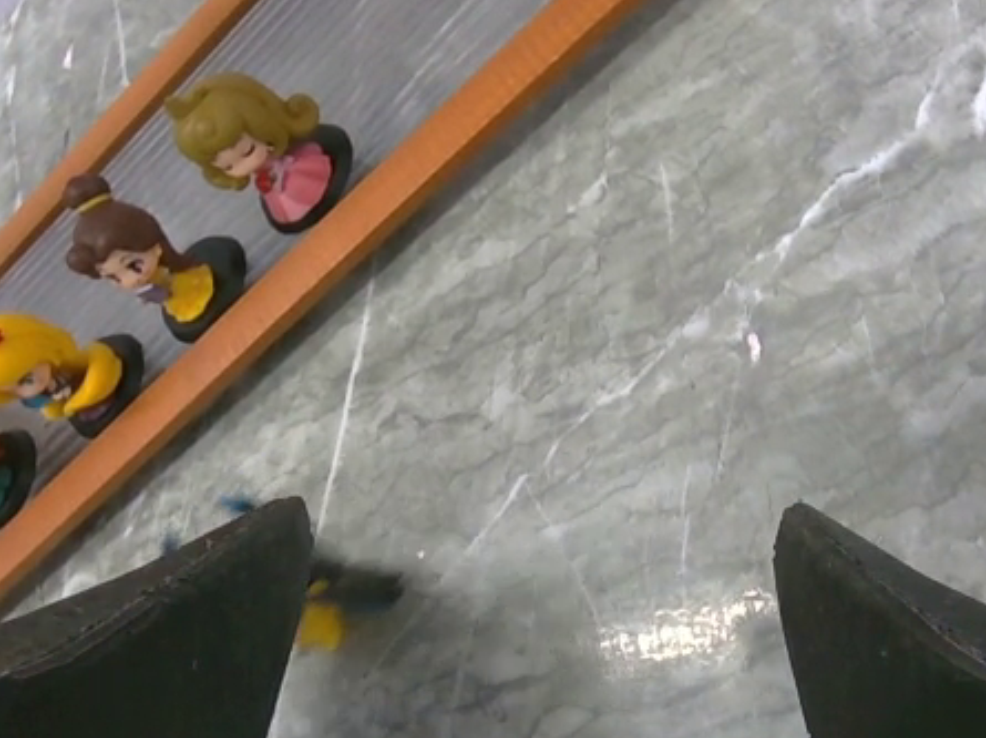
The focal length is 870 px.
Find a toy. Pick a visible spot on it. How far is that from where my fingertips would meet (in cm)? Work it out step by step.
Where the fingertips would meet: at (535, 525), depth ≈ 14.9 cm
Toy: at (247, 134), depth ≈ 29.9 cm
Forward = object depth - fingertip depth = 29.9 - 14.9 = 15.0 cm
Right of the fingertips ≈ -10.5 cm
Down from the fingertips ≈ -11.6 cm
Distance = √(forward² + right² + down²) = √(15.0² + (-10.5)² + (-11.6)²) = 21.7 cm
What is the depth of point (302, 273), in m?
0.323
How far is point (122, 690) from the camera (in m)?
0.091
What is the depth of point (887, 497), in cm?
22.7
